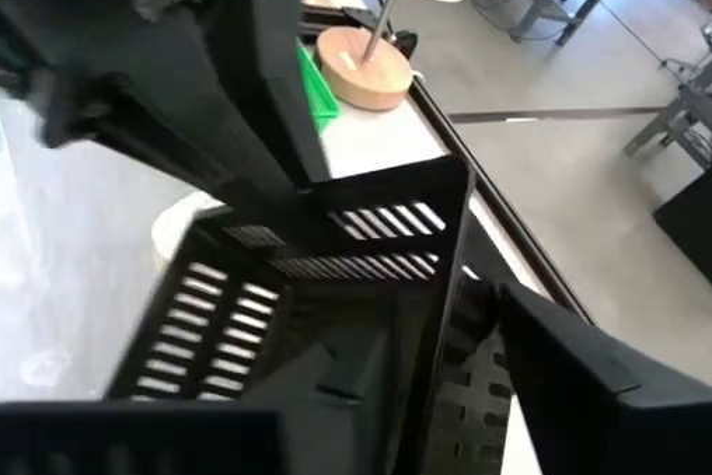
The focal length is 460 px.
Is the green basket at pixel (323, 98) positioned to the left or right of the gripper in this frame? left
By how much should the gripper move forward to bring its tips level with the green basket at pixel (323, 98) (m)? 0.427
